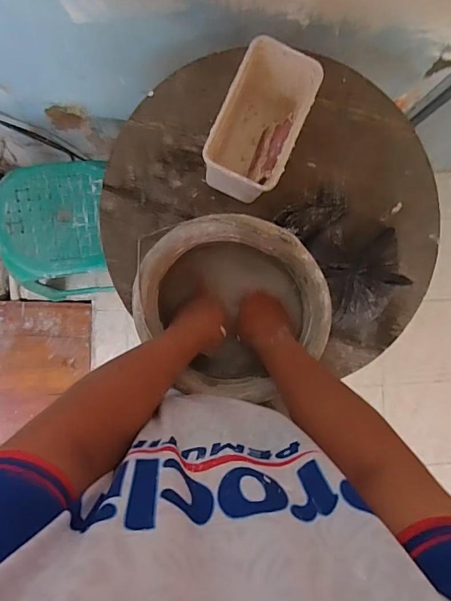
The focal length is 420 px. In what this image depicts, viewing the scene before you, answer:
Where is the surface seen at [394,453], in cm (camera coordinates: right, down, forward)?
(14.8, 13.4, 36.4)

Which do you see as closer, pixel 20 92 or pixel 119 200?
pixel 119 200

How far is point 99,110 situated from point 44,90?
12.8cm

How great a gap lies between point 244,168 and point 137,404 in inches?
17.90

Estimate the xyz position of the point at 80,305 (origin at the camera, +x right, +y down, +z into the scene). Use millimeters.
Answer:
(-478, 18, 1378)

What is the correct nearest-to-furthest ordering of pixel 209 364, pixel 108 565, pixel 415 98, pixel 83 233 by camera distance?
pixel 108 565
pixel 209 364
pixel 83 233
pixel 415 98

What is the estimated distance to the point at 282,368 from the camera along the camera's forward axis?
51.5cm

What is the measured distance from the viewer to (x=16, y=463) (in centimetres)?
26.9

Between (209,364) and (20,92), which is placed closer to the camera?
(209,364)

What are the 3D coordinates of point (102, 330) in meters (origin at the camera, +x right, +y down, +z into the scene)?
(-0.411, 0.100, 1.394)

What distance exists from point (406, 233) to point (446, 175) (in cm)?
103.4

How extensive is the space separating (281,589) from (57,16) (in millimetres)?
868

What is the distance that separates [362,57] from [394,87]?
17.5 cm

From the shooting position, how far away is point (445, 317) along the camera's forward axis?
1.56 metres

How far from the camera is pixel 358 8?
71.0 centimetres

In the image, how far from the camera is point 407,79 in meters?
0.93

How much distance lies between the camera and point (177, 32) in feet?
2.44

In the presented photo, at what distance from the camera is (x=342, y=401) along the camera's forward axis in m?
0.43

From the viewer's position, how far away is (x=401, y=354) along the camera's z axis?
1.56 m

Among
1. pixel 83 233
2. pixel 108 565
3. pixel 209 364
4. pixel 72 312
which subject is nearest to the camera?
pixel 108 565

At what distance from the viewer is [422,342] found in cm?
156.5

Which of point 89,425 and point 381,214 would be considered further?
point 381,214

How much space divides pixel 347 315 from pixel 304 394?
25.6cm
